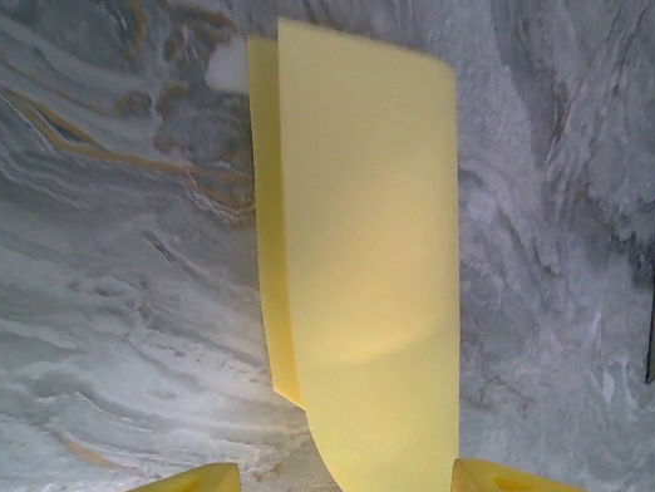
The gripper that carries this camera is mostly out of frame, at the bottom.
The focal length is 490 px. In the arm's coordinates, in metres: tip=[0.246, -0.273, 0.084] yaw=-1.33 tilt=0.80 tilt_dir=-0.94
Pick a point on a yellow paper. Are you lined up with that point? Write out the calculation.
Yellow paper: at (364, 119)
Spot straight below the gripper: (179, 394)
Offset right in the picture ~ 0.065 m
Offset up in the picture ~ 0.082 m
Picture right, in the arm's axes = (cos(yaw), sin(yaw)) = (cos(-1.33), sin(-1.33)) = (0.238, -0.971)
Picture up, in the arm's axes = (-sin(yaw), cos(yaw)) = (0.971, 0.238)
Move = offset right * picture right + offset up * picture up = 0.065 * (0.238, -0.971) + 0.082 * (0.971, 0.238) = (0.095, -0.044) m
Goal = tip + move = (0.246, -0.273) + (0.095, -0.044) = (0.341, -0.317) m
Length of the move = sqrt(0.095**2 + (-0.044)**2) = 0.105 m
Lined up (within 0.02 m)? 0.105 >= 0.02, so no
